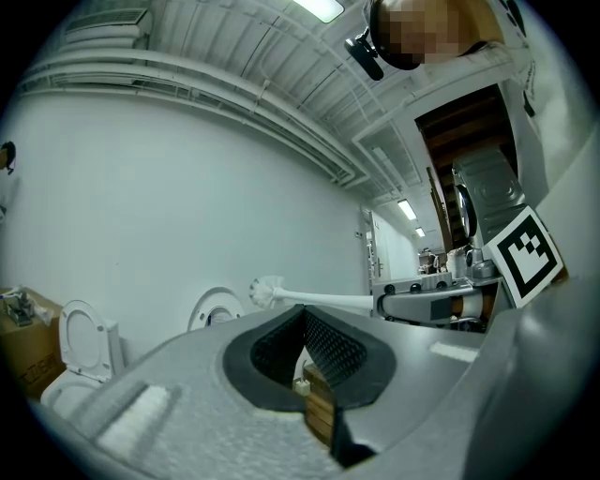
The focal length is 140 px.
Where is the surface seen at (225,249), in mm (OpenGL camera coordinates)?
(-548, -91, -941)

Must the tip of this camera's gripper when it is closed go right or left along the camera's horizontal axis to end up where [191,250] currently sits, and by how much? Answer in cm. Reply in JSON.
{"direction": "left", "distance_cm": 73.6}

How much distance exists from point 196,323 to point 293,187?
4.733 ft

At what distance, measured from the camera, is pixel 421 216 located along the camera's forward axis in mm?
3064

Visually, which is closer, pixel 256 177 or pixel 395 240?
pixel 256 177

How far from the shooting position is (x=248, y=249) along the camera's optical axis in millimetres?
1052

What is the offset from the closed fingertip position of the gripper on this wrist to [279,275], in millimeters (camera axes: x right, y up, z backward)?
(-195, -272, -1065)

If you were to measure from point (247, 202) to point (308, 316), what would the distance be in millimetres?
1176

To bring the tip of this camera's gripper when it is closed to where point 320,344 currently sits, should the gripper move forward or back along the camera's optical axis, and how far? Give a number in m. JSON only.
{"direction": "back", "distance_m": 0.030}

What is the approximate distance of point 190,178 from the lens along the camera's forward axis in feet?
2.81

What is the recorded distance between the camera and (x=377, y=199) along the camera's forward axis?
2598 millimetres

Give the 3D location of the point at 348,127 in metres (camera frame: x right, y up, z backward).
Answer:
(0.584, 1.389, -1.467)

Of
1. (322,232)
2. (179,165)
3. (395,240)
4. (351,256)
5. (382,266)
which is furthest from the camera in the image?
(395,240)

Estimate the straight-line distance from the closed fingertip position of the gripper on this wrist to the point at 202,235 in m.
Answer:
1.02

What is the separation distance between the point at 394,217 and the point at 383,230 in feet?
3.87

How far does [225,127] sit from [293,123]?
27.63 inches

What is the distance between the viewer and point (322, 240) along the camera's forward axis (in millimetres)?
1605

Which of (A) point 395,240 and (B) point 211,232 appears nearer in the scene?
(B) point 211,232

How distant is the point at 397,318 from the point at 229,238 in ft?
3.50

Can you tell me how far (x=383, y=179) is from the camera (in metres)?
2.05

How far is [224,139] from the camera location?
1.08m

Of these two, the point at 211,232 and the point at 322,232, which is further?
the point at 322,232

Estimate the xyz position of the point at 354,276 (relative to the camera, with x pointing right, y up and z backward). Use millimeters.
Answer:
(750, -551, -1891)

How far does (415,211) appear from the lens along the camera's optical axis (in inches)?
115.25

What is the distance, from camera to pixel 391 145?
156.8 cm

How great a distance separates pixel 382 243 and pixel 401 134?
5.999ft

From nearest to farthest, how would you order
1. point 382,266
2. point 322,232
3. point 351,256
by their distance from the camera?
point 322,232 → point 351,256 → point 382,266
